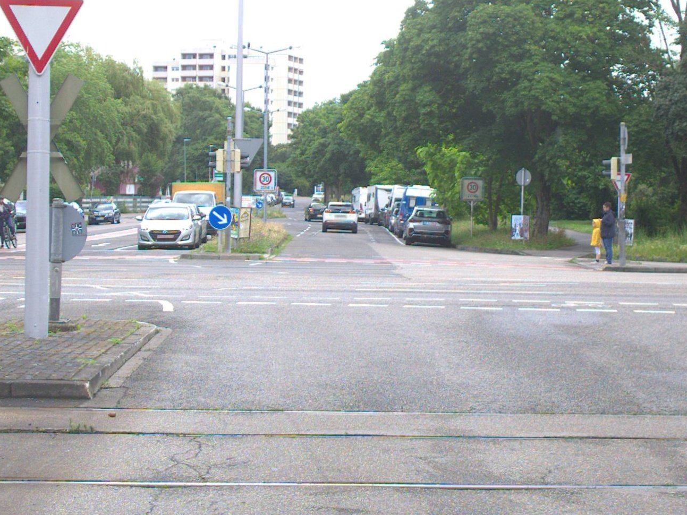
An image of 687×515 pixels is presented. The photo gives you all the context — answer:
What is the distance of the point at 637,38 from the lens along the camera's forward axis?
6610 cm

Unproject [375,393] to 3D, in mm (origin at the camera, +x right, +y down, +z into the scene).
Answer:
(248, 1055, 14277)

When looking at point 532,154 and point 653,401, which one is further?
point 532,154

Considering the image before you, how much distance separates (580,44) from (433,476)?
55339mm

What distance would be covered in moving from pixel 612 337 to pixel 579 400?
4588mm

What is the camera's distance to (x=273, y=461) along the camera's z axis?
35.2ft

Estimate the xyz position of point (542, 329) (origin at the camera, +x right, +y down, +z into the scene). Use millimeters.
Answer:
(2085, 754, 19151)

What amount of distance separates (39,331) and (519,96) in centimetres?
4849

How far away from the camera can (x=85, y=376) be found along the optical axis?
555 inches

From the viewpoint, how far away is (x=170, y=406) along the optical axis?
13437 millimetres

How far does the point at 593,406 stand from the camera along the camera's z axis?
13824 millimetres

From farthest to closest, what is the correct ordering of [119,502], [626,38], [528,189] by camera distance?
[528,189], [626,38], [119,502]

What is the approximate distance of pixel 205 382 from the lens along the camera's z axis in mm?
14766

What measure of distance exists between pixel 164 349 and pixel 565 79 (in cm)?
4800

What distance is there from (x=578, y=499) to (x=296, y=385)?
541cm

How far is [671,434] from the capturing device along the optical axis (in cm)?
1237

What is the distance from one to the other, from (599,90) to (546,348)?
47.7 metres

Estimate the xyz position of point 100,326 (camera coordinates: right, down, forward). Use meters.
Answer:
(-2.52, 0.71, 18.85)

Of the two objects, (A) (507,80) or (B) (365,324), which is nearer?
(B) (365,324)

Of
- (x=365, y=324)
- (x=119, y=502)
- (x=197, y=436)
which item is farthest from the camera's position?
(x=365, y=324)

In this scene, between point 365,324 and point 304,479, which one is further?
point 365,324

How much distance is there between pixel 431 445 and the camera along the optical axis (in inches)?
455

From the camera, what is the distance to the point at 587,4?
6491 cm
